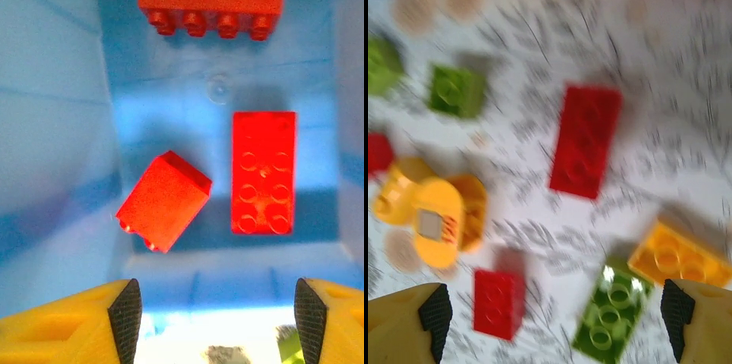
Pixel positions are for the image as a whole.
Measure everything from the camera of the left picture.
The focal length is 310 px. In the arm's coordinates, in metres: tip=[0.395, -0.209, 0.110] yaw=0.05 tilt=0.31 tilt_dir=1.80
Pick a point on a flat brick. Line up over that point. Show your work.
Flat brick: at (264, 172)
Going straight down, the gripper lands at: (224, 216)
Error right in the image ≈ 0.020 m
Error up in the image ≈ 0.029 m
Image right, in the arm's axes = (cos(yaw), sin(yaw)) = (cos(0.05), sin(0.05)) = (0.999, 0.050)
Image up, in the arm's axes = (-sin(yaw), cos(yaw)) = (-0.050, 0.999)
Move = error right × image right + error up × image up = 0.020 × (0.999, 0.050) + 0.029 × (-0.050, 0.999) = (0.019, 0.030) m
Goal = tip + move = (0.395, -0.209) + (0.019, 0.030) = (0.414, -0.179) m
Distance to move = √(0.019² + 0.030²) = 0.036 m
Already lined up (within 0.02 m)? 0.036 ≥ 0.02, so no
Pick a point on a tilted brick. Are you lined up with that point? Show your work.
Tilted brick: at (163, 200)
Going straight down, the gripper lands at: (224, 216)
Error right in the image ≈ -0.029 m
Error up in the image ≈ 0.016 m
Image right, in the arm's axes = (cos(yaw), sin(yaw)) = (cos(0.05), sin(0.05)) = (0.999, 0.050)
Image up, in the arm's axes = (-sin(yaw), cos(yaw)) = (-0.050, 0.999)
Move = error right × image right + error up × image up = -0.029 × (0.999, 0.050) + 0.016 × (-0.050, 0.999) = (-0.030, 0.015) m
Goal = tip + move = (0.395, -0.209) + (-0.030, 0.015) = (0.365, -0.194) m
Distance to move = √((-0.030)² + 0.015²) = 0.034 m
Lined up (within 0.02 m)? 0.034 ≥ 0.02, so no
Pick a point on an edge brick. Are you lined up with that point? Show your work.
Edge brick: at (210, 11)
Going straight down, the gripper lands at: (224, 216)
Error right in the image ≈ -0.004 m
Error up in the image ≈ 0.102 m
Image right, in the arm's axes = (cos(yaw), sin(yaw)) = (cos(0.05), sin(0.05)) = (0.999, 0.050)
Image up, in the arm's axes = (-sin(yaw), cos(yaw)) = (-0.050, 0.999)
Move = error right × image right + error up × image up = -0.004 × (0.999, 0.050) + 0.102 × (-0.050, 0.999) = (-0.009, 0.102) m
Goal = tip + move = (0.395, -0.209) + (-0.009, 0.102) = (0.386, -0.107) m
Distance to move = √((-0.009)² + 0.102²) = 0.102 m
Lined up (within 0.02 m)? 0.102 ≥ 0.02, so no
